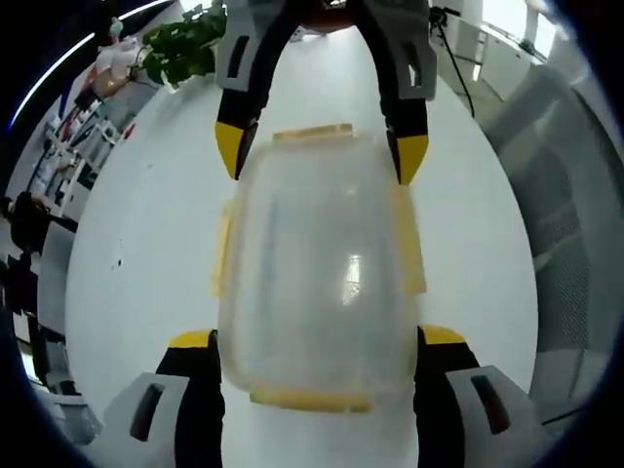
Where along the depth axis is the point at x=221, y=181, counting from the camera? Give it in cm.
24.0
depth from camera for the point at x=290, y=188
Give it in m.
0.187
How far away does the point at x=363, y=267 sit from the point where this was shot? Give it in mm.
153
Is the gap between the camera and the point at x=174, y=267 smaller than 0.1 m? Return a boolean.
False
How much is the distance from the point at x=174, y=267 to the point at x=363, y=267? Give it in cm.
21.6
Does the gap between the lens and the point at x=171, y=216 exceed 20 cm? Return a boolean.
True
